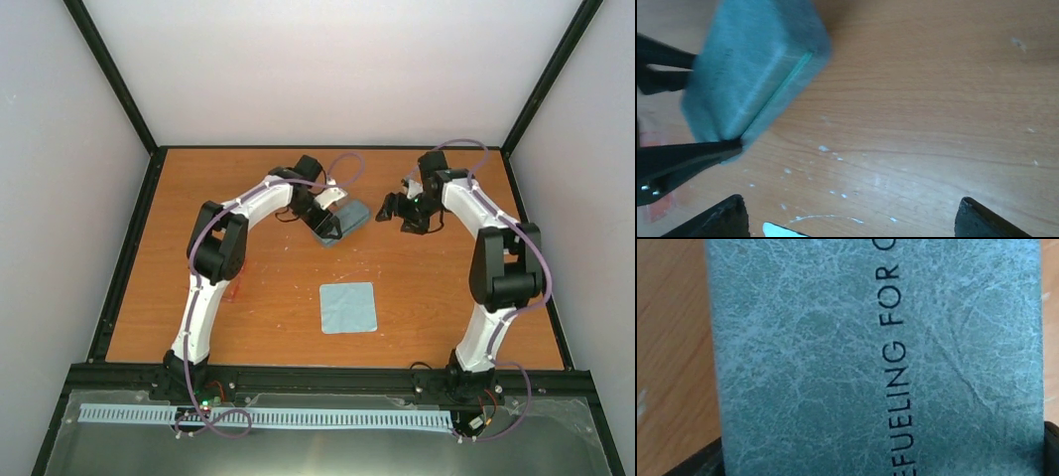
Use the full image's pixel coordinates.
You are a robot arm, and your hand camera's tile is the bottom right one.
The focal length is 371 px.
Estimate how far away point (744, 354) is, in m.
0.068
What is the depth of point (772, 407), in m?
0.069
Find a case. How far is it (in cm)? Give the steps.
Location: (875, 318)
Edge pixels: (711, 312), (1040, 304)
Span in the image = sqrt((1040 - 711)^2 + (312 - 304)^2) = 329 px
Real span ≈ 6.4 cm
Depth = focal length * real span / span in the image = 371 * 6.4 / 329 = 7.2 cm
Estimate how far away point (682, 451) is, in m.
0.106
